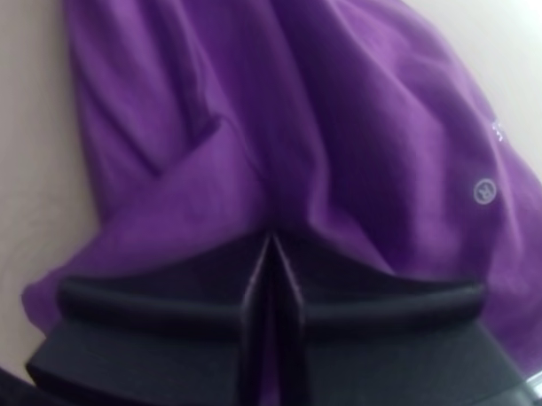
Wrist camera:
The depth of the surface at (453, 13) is 5.6 inches.
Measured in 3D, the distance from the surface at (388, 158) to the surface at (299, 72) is 1.8 inches.
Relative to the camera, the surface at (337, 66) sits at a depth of 3.9 inches.
